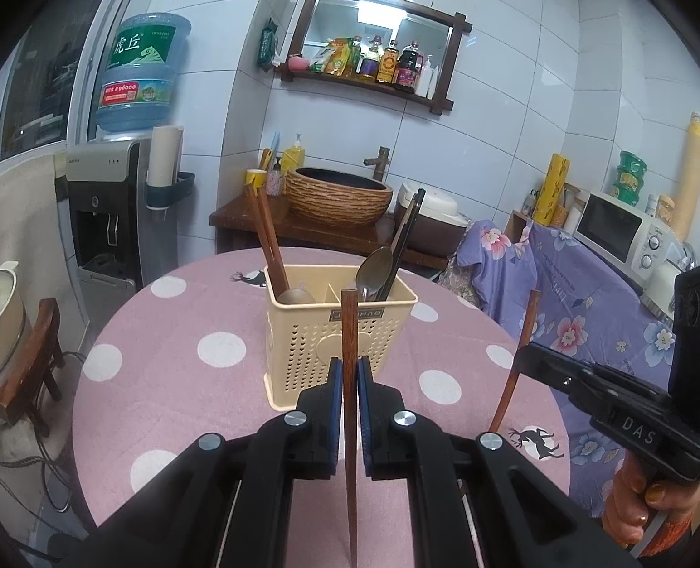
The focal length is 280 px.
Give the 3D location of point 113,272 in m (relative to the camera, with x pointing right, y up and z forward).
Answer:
(-0.763, 0.045, 0.656)

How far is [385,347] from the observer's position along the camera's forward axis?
0.970ft

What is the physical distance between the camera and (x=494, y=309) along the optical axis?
865 millimetres

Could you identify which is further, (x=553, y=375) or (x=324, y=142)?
(x=324, y=142)

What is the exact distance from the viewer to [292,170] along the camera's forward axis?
897 millimetres

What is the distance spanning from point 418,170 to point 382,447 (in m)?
1.29

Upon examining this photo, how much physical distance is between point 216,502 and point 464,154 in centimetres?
139.9

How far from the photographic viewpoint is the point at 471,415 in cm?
33.9

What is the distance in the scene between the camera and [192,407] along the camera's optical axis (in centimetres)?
26.0

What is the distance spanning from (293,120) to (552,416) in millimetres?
1331

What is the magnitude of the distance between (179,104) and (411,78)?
86.7cm

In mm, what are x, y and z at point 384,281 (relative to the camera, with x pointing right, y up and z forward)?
(38, 2, 306)

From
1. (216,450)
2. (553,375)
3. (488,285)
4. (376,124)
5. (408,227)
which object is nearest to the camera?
(216,450)

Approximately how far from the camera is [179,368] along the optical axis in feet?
0.98

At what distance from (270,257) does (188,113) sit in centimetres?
82.9

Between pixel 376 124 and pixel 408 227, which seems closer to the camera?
pixel 408 227

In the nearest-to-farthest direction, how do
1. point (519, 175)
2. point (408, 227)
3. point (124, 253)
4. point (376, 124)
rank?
point (408, 227) < point (124, 253) < point (376, 124) < point (519, 175)

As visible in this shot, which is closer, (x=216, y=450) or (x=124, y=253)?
(x=216, y=450)

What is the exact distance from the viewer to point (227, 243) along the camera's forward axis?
91.7 cm

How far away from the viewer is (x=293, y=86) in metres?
0.98

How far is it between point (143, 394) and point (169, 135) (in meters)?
0.63

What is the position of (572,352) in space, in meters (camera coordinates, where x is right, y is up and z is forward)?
(0.738, -0.219, 0.680)

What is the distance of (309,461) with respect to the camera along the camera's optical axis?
64 millimetres
